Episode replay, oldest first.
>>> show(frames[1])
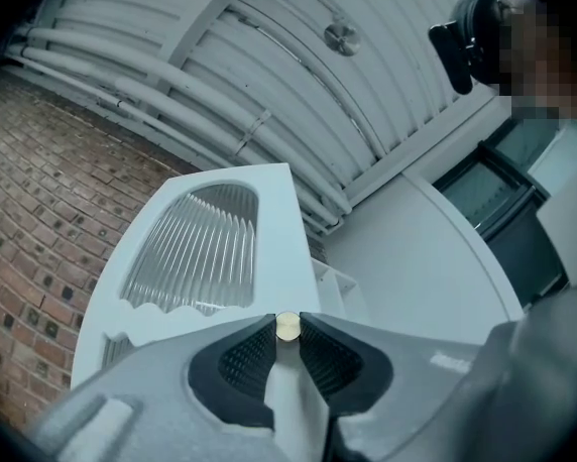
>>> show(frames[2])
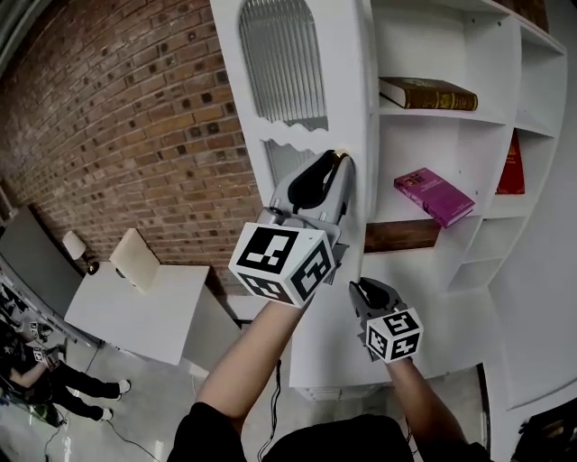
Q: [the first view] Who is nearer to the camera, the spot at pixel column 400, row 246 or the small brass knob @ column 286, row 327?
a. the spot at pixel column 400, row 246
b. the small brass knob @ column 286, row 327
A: b
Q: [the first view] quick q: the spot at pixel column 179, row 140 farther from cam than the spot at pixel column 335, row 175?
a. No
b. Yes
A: a
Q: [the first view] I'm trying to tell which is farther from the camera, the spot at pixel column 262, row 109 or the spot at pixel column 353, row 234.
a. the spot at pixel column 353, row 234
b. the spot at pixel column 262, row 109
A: a
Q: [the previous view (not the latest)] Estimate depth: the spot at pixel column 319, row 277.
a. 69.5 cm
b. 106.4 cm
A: a
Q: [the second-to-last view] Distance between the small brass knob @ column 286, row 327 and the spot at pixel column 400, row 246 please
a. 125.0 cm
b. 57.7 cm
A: a
